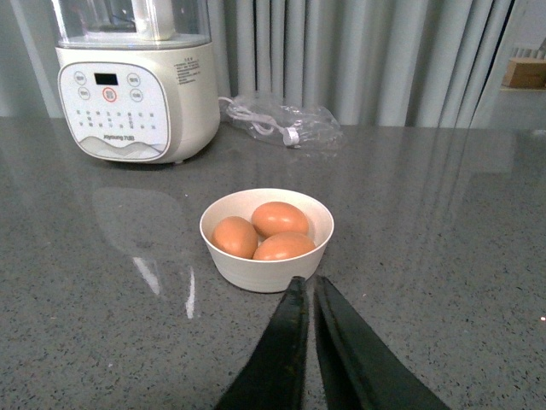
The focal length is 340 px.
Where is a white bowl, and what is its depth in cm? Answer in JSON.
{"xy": [264, 277], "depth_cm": 26.6}
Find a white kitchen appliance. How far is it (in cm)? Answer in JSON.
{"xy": [137, 77], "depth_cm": 41.9}
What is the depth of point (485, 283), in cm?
30.1
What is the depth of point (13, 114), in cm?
75.6
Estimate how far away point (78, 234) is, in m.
0.360
